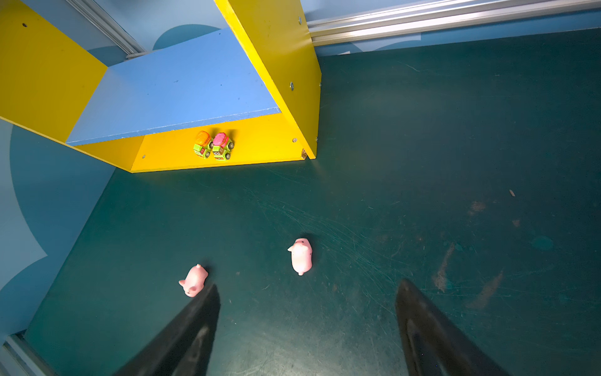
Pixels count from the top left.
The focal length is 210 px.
Still short of the small pink plastic pig at (301,249) after the jaws advance 4 inches straight ahead? Reply YES or NO. Answer: YES
